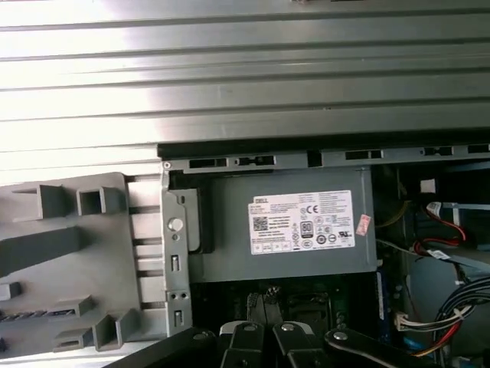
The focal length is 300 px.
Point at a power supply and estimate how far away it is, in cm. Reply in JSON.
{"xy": [283, 230], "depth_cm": 22.4}
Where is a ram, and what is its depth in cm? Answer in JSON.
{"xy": [24, 316], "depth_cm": 35.4}
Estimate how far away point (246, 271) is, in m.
0.223
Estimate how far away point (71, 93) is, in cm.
38.1
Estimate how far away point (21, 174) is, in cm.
37.5
